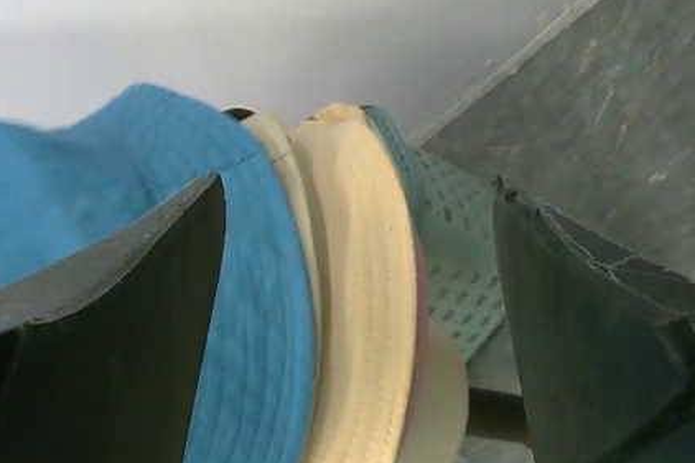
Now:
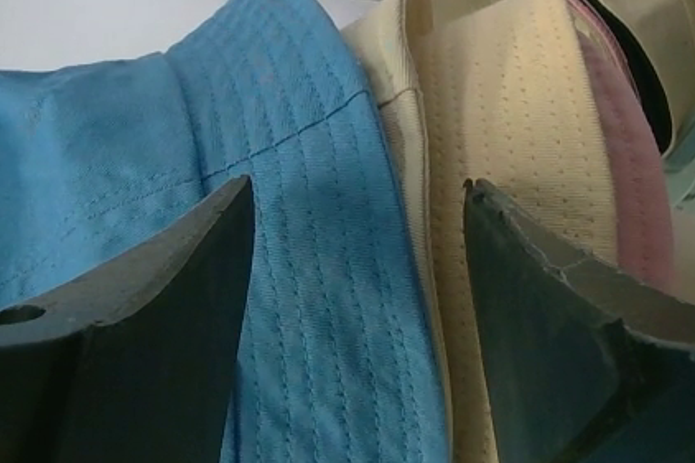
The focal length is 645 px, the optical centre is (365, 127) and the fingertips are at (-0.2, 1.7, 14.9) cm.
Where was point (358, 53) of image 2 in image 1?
[249, 132]
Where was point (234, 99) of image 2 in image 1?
[157, 151]
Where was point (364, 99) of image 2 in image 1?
[262, 156]
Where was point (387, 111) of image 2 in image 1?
[277, 165]
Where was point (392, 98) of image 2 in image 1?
[278, 158]
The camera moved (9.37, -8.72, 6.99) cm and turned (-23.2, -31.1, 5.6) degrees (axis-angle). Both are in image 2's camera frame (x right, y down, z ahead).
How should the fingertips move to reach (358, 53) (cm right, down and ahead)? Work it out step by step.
Match in image 1: (249, 132)
Lens distortion: small
Without the rotation = (249, 132) rotated by (23.2, 31.1, -5.6) degrees = (608, -164)
Shift in x = 608 − 358 = 250 px
Pixels from centre = 608 − 365 = 243 px
Depth = (focal length × move right − pixels from centre × move ahead) / shift = (645 × 9.37 − 243 × 6.99) / 250 = (6043.65 − 1698.57) / 250 = 4345.08 / 250 = 17.4 cm
Right of the camera = (x − centre x) × depth / focal length = (358 − 365) × 17.4 / 645 = -0.2 cm
Down from the camera = (y − centre y) × depth / focal length = (53 − 127) × 17.4 / 645 = -2.0 cm
From the fingertips = (right, down, depth) − fingertips = (-0.2, -2.0, 17.4) − (-0.2, 1.7, 14.9) = (0.0, -3.7, 2.5) cm
Would the fingertips close on that exact spot? no
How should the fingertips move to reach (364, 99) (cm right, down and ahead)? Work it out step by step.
Match in image 1: (262, 156)
Lens distortion: small
Without the rotation = (262, 156) rotated by (23.2, 31.1, -5.6) degrees = (626, -138)
Shift in x = 626 − 364 = 262 px
Pixels from centre = 626 − 365 = 261 px
Depth = (focal length × move right − pixels from centre × move ahead) / shift = (645 × 9.37 − 261 × 6.99) / 262 = (6043.65 − 1824.39) / 262 = 4219.26 / 262 = 16.1 cm
Right of the camera = (x − centre x) × depth / focal length = (364 − 365) × 16.1 / 645 = 0.0 cm
Down from the camera = (y − centre y) × depth / focal length = (99 − 127) × 16.1 / 645 = -0.7 cm
From the fingertips = (right, down, depth) − fingertips = (0.0, -0.7, 16.1) − (-0.2, 1.7, 14.9) = (0.2, -2.4, 1.2) cm
Would the fingertips close on that exact spot? no
